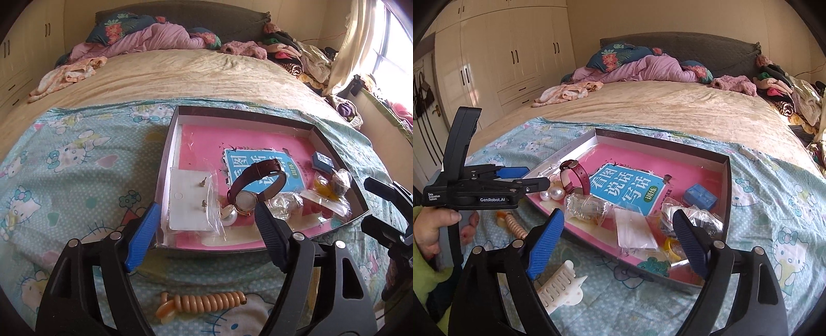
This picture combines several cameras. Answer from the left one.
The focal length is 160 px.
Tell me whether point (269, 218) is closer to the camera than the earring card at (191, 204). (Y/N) Y
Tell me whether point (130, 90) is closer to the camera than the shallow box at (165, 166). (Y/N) N
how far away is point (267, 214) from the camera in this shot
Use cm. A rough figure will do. 9 cm
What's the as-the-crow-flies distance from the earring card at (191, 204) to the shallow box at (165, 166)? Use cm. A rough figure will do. 7 cm
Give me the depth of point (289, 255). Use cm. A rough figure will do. 6 cm
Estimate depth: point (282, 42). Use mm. 1157 mm
